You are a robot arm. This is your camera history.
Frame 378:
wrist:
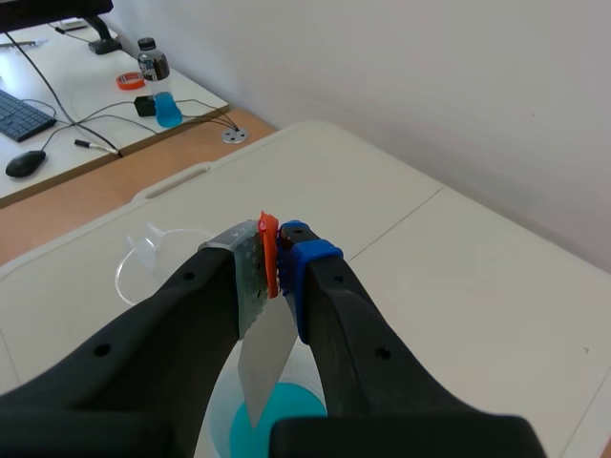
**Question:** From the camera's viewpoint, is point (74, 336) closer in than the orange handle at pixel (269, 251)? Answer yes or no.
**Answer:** No

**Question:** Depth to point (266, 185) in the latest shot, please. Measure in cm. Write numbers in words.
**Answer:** Fifty-three centimetres

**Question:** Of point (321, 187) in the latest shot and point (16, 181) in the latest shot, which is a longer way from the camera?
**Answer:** Point (16, 181) in the latest shot

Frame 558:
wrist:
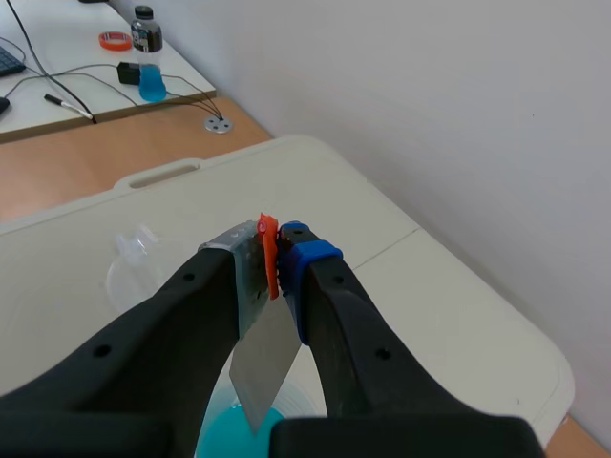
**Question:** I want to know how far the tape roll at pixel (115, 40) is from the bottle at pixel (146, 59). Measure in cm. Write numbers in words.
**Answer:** Thirty-one centimetres

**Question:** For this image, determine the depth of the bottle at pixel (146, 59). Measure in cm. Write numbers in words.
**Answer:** Ninety-four centimetres

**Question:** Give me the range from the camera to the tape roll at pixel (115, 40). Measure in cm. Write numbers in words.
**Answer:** One hundred thirteen centimetres

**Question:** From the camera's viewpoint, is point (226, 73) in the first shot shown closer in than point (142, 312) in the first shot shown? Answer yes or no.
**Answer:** No

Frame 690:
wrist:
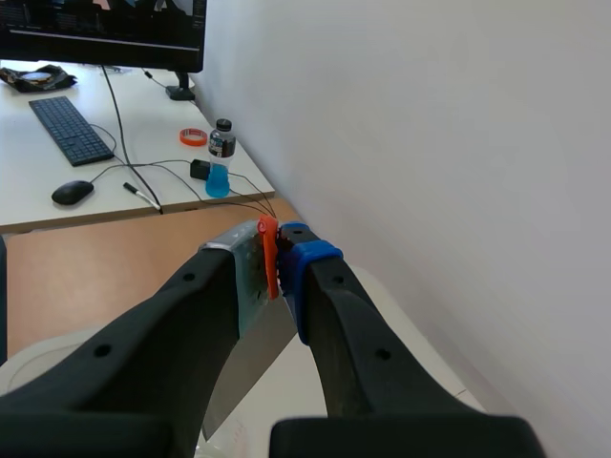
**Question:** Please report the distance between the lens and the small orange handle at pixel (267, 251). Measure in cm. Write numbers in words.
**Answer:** Twelve centimetres

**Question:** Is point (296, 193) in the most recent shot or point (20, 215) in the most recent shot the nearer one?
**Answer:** Point (20, 215) in the most recent shot

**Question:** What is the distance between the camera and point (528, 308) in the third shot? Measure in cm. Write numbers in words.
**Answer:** Fifty-eight centimetres

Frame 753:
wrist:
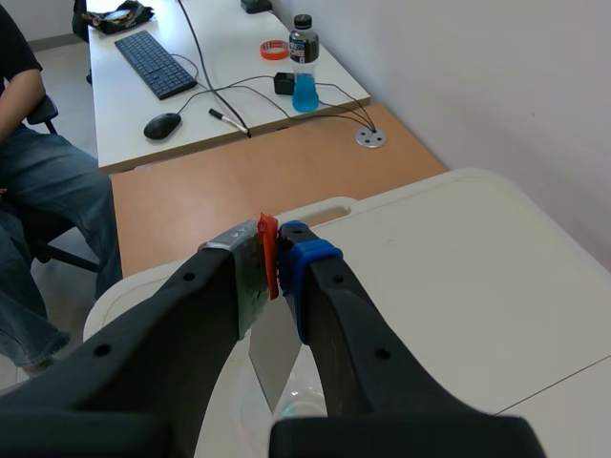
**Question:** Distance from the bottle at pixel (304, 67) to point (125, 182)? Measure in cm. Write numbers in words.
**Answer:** Forty-nine centimetres

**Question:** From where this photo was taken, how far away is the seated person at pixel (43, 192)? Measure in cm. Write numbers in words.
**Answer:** One hundred seven centimetres

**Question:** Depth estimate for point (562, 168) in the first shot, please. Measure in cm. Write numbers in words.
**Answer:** Fifty-three centimetres

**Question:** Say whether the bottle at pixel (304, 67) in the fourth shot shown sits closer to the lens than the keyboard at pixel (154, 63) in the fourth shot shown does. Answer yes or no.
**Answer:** Yes

